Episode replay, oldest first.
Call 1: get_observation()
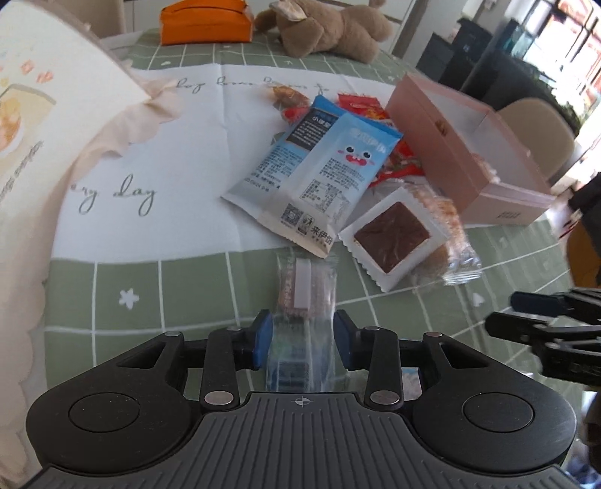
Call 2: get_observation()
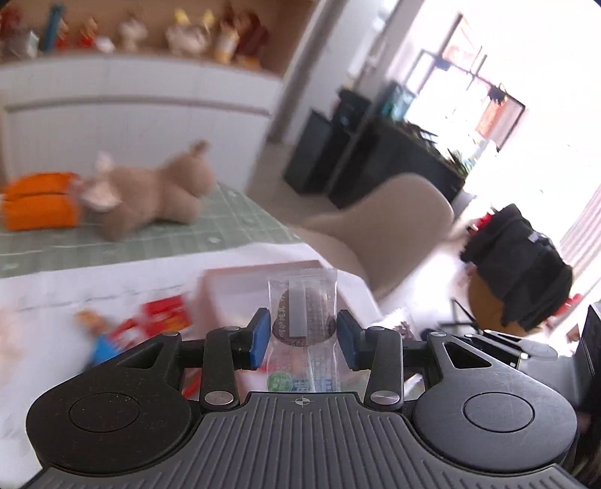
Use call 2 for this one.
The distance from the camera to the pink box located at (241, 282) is forty-one centimetres.
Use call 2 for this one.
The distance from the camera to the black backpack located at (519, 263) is one hundred eighteen centimetres.
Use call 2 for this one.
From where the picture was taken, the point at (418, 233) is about one hundred one centimetres away.
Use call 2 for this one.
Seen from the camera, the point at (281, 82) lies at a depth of one hundred twenty-three centimetres.
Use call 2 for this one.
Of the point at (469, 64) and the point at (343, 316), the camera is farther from the point at (469, 64).
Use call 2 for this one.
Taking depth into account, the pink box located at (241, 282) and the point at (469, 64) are three hundred thirty-seven centimetres apart.
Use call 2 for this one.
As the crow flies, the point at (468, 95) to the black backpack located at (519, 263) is one hundred fifty-four centimetres.
